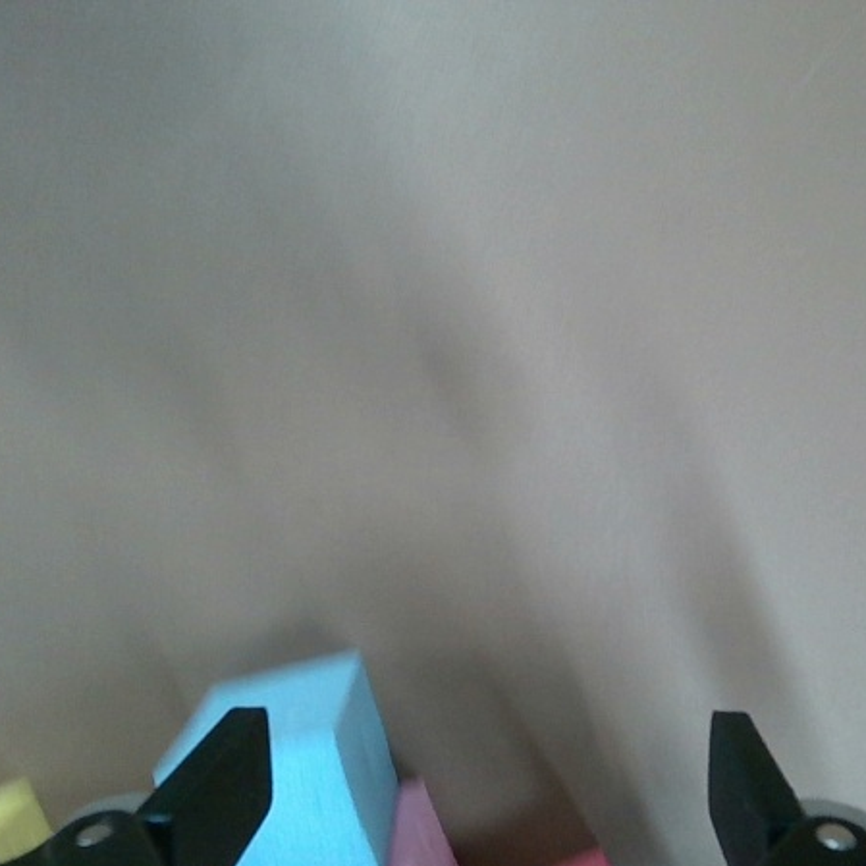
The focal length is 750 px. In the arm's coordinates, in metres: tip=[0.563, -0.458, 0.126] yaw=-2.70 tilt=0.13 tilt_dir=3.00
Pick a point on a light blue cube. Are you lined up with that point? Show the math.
Light blue cube: pixel (292, 782)
Spot straight below the gripper: (474, 578)
Error right in the picture ~ -0.059 m
Error up in the picture ~ -0.042 m
Picture right, in the arm's axes = (cos(yaw), sin(yaw)) = (cos(-2.70), sin(-2.70)) = (-0.904, -0.427)
Picture up, in the arm's axes = (-sin(yaw), cos(yaw)) = (0.427, -0.904)
Move = error right * picture right + error up * picture up = -0.059 * (-0.904, -0.427) + (-0.042) * (0.427, -0.904) = (0.035, 0.063) m
Target = tip + move = (0.563, -0.458) + (0.035, 0.063) = (0.598, -0.395) m
Length of the move = sqrt(0.035**2 + 0.063**2) = 0.072 m
Lined up (within 0.02 m)? 0.072 >= 0.02, so no
